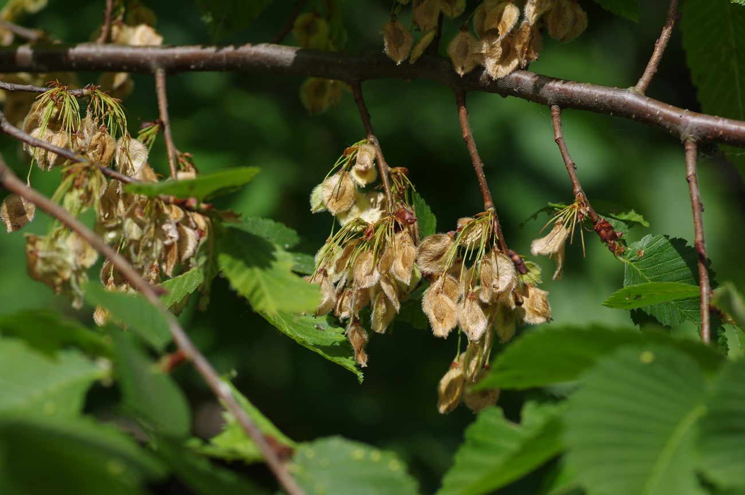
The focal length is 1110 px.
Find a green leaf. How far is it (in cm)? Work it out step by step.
Pixel: (576, 354)
Opposite edges: (493, 363), (717, 352)
Span in pixels = sqrt((717 - 493)^2 + (363 - 352)^2) = 224 px
Actual span: about 4.2 cm
Distance = focal length * actual span / span in pixels = 1110 * 4.2 / 224 = 20.8 cm
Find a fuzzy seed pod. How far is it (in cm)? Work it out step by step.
Pixel: (441, 305)
Opposite edges: (440, 336), (443, 275)
Span in pixels = sqrt((443 - 440)^2 + (336 - 275)^2) = 61 px
Actual span: about 1.5 cm
Distance = focal length * actual span / span in pixels = 1110 * 1.5 / 61 = 27.3 cm
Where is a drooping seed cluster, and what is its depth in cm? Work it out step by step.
Pixel: (364, 245)
Opposite edges: (364, 140), (364, 365)
Span in pixels = 365 - 140 = 225 px
Actual span: about 5.7 cm
Distance = focal length * actual span / span in pixels = 1110 * 5.7 / 225 = 28.1 cm
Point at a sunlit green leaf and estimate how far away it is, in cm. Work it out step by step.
Pixel: (199, 184)
Opposite edges: (127, 191), (257, 173)
Span in pixels = sqrt((257 - 127)^2 + (191 - 173)^2) = 131 px
Actual span: about 2.7 cm
Distance = focal length * actual span / span in pixels = 1110 * 2.7 / 131 = 22.9 cm
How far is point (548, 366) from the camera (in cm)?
21.1
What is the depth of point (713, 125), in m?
0.269
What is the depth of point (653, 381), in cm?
19.8
